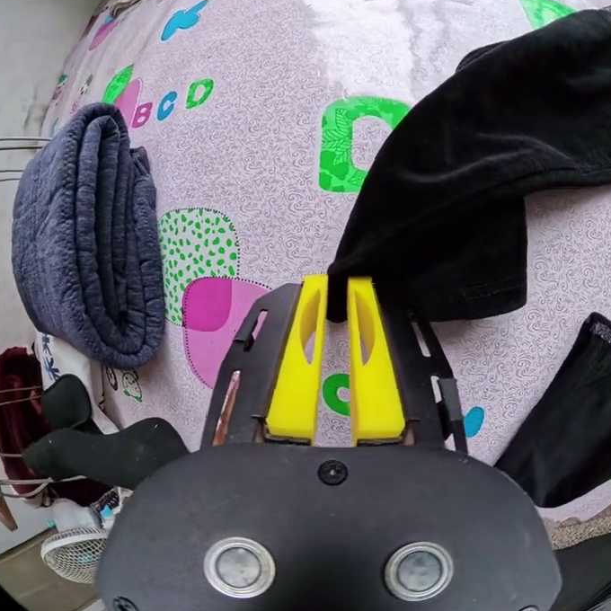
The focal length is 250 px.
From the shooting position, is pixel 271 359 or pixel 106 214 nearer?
pixel 271 359

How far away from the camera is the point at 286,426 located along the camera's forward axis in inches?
2.62

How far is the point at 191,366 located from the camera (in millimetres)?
255

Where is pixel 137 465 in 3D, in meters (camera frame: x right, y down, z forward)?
(-0.197, 0.189, 0.223)

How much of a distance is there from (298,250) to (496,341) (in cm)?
16.2

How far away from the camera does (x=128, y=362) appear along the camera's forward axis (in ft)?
0.693

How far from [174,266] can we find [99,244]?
80 mm

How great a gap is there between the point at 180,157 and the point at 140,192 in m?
0.056

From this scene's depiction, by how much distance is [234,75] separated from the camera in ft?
0.591

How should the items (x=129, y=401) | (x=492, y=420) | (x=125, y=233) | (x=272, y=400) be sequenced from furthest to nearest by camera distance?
(x=129, y=401), (x=125, y=233), (x=492, y=420), (x=272, y=400)

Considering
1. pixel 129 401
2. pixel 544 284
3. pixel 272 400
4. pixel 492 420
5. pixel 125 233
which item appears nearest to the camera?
pixel 272 400

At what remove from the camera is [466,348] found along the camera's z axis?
15.4 cm

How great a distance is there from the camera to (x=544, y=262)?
123 mm

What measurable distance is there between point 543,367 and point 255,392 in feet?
0.664

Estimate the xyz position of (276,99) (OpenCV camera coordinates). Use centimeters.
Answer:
(-2.9, -17.7, 17.2)

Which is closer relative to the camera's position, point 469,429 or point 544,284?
point 544,284

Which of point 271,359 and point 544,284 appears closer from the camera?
point 271,359

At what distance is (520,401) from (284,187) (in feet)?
0.832

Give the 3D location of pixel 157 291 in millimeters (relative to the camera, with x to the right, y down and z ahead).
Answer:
(-156, -12, 241)

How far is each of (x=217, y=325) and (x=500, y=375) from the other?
0.242m

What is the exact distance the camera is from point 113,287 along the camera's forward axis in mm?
206

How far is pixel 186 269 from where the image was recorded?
0.767ft

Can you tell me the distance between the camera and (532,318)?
13.3 centimetres
